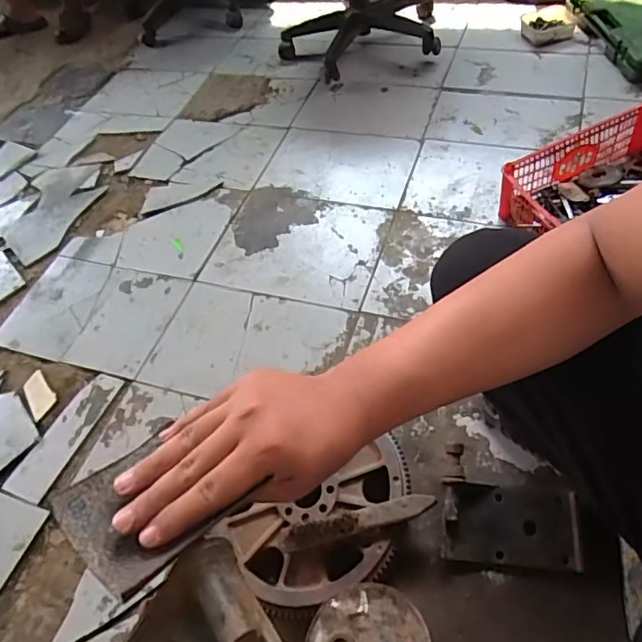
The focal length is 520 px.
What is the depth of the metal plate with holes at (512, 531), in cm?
80.3
